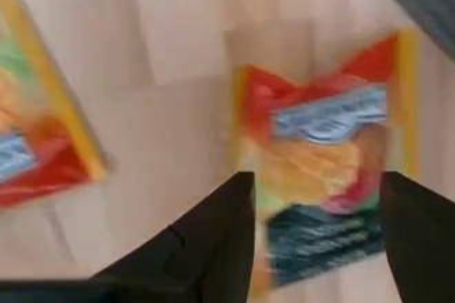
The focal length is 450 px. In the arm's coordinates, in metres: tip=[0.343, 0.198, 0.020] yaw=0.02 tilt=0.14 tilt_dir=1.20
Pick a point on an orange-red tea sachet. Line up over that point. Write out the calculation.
Orange-red tea sachet: at (323, 156)
Where the gripper would land: (311, 167)
Error right in the image ≈ 0.004 m
Error up in the image ≈ 0.004 m
Image right, in the arm's axes = (cos(yaw), sin(yaw)) = (cos(0.02), sin(0.02)) = (1.000, 0.020)
Image up, in the arm's axes = (-sin(yaw), cos(yaw)) = (-0.020, 1.000)
Move = error right · image right + error up · image up = 0.004 · (1.000, 0.020) + 0.004 · (-0.020, 1.000) = (0.004, 0.004) m
Target = tip + move = (0.343, 0.198) + (0.004, 0.004) = (0.347, 0.202) m
Distance to move = √(0.004² + 0.004²) = 0.006 m
Lined up before the move (within 0.02 m)? 0.006 < 0.02, so yes
